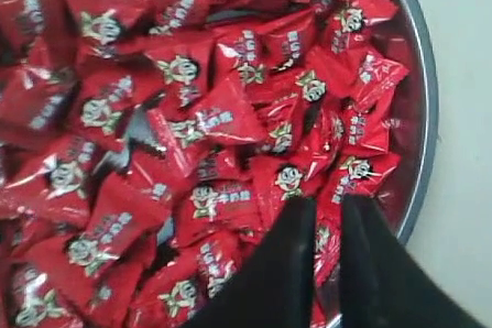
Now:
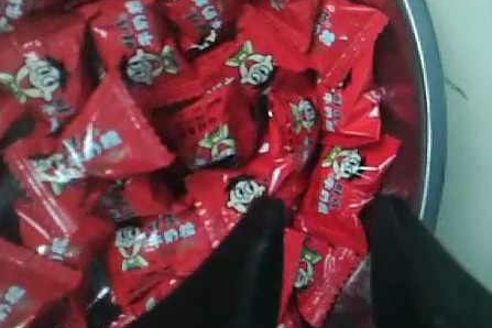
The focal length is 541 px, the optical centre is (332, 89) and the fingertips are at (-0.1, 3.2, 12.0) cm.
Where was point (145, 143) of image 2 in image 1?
[246, 124]
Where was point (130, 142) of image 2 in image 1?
[237, 121]
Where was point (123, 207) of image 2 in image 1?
[210, 169]
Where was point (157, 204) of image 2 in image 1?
[236, 171]
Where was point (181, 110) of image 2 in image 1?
[259, 109]
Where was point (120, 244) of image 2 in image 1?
[195, 198]
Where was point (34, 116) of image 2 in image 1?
[169, 94]
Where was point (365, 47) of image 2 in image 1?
[389, 88]
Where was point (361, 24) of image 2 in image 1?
[389, 72]
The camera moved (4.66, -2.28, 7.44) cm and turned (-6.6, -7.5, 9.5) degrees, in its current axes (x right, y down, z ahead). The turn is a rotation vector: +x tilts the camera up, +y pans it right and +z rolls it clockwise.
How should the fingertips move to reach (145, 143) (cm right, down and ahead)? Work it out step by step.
In image 1: (246, 124)
Lens distortion: small
With the camera's turn undone = (246, 124) rotated by (6.6, 7.5, -9.5) degrees = (319, 69)
Shift in x = 319 - 145 = 174 px
Pixels from centre = 319 - 332 = -13 px
Depth = (focal length × move right - pixels from centre × move ahead) / shift = (541 × 4.66 - (-13) × 7.44) / 174 = (2521.06 - (-96.72)) / 174 = 2617.78 / 174 = 15.0 cm
Right of the camera = (x - centre x) × depth / focal length = (145 - 332) × 15.0 / 541 = -5.2 cm
Down from the camera = (y - centre y) × depth / focal length = (143 - 89) × 15.0 / 541 = 1.5 cm
From the fingertips = (right, down, depth) - fingertips = (-5.2, 1.5, 15.0) - (-0.1, 3.2, 12.0) = (-5.1, -1.7, 3.0) cm
Between the fingers? no
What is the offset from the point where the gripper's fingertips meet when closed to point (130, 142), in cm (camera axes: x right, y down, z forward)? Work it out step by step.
In image 1: (237, 121)
Lens distortion: small
With the camera's turn undone = (237, 121) rotated by (6.6, 7.5, -9.5) degrees = (310, 68)
Shift in x = 310 - 130 = 180 px
Pixels from centre = 310 - 332 = -22 px
Depth = (focal length × move right - pixels from centre × move ahead) / shift = (541 × 4.66 - (-22) × 7.44) / 180 = (2521.06 - (-163.68)) / 180 = 2684.74 / 180 = 14.9 cm
Right of the camera = (x - centre x) × depth / focal length = (130 - 332) × 14.9 / 541 = -5.6 cm
Down from the camera = (y - centre y) × depth / focal length = (142 - 89) × 14.9 / 541 = 1.5 cm
From the fingertips = (right, down, depth) - fingertips = (-5.6, 1.5, 14.9) - (-0.1, 3.2, 12.0) = (-5.5, -1.7, 2.9) cm
Between the fingers? no
